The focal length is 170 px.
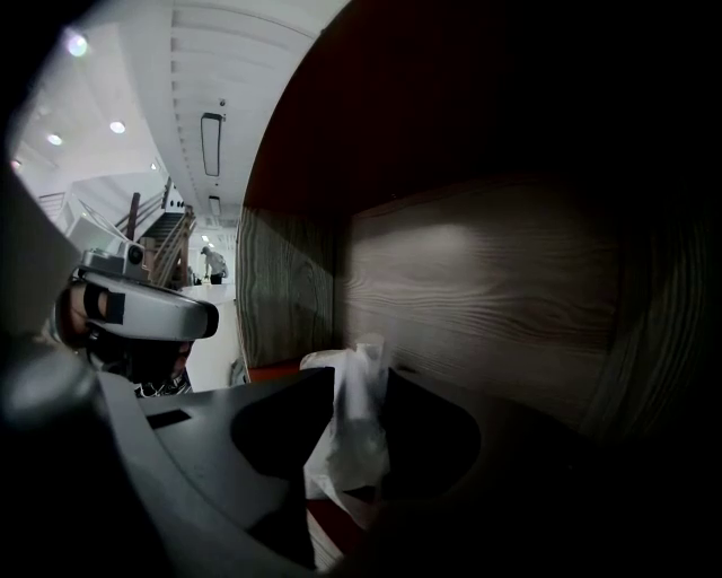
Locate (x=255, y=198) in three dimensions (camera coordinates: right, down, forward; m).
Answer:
(-0.112, -0.094, 0.152)

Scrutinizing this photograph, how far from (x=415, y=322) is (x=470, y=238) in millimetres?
88

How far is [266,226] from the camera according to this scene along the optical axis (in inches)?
7.42

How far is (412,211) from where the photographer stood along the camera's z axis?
154 mm

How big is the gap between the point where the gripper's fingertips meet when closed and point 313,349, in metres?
0.161

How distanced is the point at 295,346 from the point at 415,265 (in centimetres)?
19.3

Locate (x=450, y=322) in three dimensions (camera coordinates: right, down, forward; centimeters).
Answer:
(7.5, 3.0, 13.1)

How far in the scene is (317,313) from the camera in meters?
0.247

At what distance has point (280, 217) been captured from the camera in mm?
198

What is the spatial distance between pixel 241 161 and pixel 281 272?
3036 millimetres

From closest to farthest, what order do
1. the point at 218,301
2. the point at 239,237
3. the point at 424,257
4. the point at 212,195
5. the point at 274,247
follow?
1. the point at 424,257
2. the point at 239,237
3. the point at 274,247
4. the point at 218,301
5. the point at 212,195

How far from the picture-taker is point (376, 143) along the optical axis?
0.285 feet

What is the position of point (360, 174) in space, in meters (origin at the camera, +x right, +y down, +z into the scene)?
(0.000, -0.091, 0.124)

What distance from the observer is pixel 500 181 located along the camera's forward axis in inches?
3.67

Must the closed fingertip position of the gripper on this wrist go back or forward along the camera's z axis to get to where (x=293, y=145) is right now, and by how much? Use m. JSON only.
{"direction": "back", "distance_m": 0.022}

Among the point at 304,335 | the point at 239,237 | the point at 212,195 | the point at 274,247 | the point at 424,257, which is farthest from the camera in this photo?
the point at 212,195

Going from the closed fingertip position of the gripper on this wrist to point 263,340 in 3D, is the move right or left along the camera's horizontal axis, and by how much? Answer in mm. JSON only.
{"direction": "left", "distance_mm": 119}

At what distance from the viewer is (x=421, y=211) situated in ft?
0.482

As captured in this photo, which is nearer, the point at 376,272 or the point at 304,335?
the point at 376,272

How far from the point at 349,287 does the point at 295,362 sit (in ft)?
0.426

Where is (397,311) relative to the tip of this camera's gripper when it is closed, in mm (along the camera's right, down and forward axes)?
(45, -27, 66)

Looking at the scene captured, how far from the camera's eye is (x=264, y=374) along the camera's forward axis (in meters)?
0.181

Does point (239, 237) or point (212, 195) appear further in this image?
point (212, 195)

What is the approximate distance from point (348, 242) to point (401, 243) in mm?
90

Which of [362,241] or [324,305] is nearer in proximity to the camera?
[362,241]

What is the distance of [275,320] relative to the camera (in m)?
0.207

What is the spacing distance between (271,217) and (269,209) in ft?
0.034
